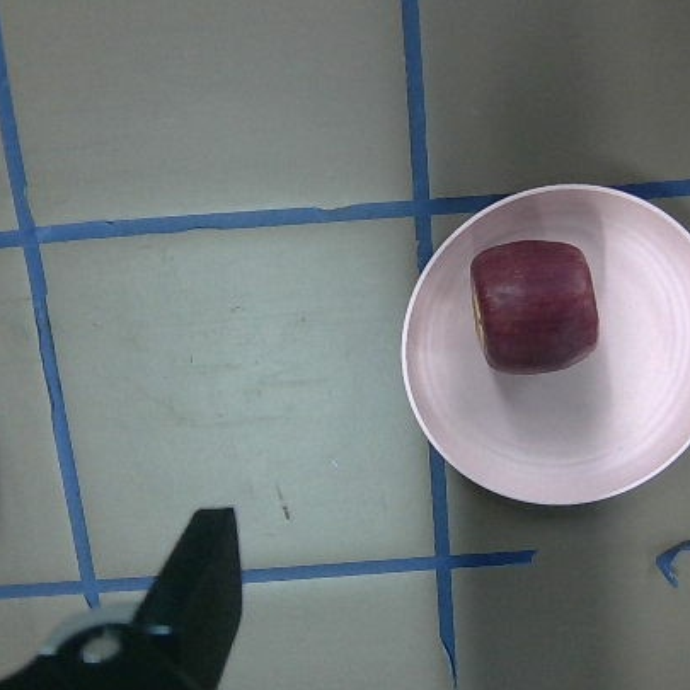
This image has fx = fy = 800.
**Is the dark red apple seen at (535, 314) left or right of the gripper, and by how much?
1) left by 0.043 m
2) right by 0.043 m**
2) right by 0.043 m

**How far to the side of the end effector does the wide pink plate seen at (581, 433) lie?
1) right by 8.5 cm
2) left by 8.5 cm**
1) right by 8.5 cm

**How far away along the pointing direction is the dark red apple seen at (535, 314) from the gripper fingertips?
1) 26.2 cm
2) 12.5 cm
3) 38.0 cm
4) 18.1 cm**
1) 26.2 cm

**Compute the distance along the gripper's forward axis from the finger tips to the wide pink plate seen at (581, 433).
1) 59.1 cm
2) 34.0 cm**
2) 34.0 cm

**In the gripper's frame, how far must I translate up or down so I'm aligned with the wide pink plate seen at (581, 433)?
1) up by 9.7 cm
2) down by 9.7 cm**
2) down by 9.7 cm

